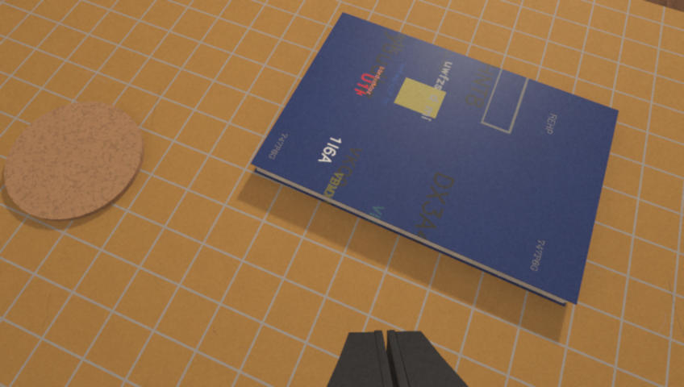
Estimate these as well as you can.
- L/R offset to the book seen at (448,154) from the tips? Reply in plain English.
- Compared with the fingertips, the book seen at (448,154) sits off to the side by 6.3 centimetres right.
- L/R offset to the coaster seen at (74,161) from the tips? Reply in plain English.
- Compared with the fingertips, the coaster seen at (74,161) sits off to the side by 19.3 centimetres left.
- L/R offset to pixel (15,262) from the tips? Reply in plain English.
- Compared with the fingertips, pixel (15,262) sits off to the side by 21.5 centimetres left.
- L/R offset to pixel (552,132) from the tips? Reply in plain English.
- Compared with the fingertips, pixel (552,132) sits off to the side by 13.8 centimetres right.
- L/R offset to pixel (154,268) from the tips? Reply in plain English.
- Compared with the fingertips, pixel (154,268) sits off to the side by 12.8 centimetres left.
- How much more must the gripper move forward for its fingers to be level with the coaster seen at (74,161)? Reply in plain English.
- Depth-wise, along the approach, the coaster seen at (74,161) lies in front of the fingers by 18.1 centimetres.
